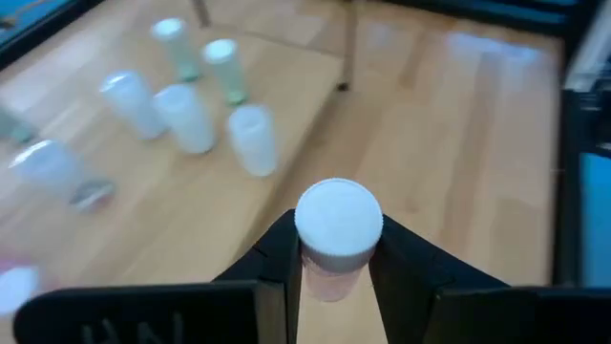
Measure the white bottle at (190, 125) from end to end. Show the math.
Real size ≈ 6.6 cm
Opposite edges: (168, 86), (205, 151)
Size in the image = √((205 - 168)² + (151 - 86)²) = 75 px
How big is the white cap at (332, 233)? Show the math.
Real size ≈ 2.8 cm
Opposite edges: (318, 264), (356, 182)
Size in the image = √((356 - 318)² + (264 - 182)²) = 90 px
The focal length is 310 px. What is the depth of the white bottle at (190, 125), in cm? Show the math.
Distance = focal length · real size / size in the image = 310 · 6.6 / 75 = 27.3 cm
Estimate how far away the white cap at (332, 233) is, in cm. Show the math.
Distance = focal length · real size / size in the image = 310 · 2.8 / 90 = 9.6 cm
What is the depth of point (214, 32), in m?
0.405
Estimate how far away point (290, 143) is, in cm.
30.0
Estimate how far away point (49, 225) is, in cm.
26.0
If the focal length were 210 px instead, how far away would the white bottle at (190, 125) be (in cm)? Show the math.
Distance = focal length · real size / size in the image = 210 · 6.6 / 75 = 18.5 cm
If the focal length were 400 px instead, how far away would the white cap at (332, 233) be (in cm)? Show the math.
Distance = focal length · real size / size in the image = 400 · 2.8 / 90 = 12.4 cm
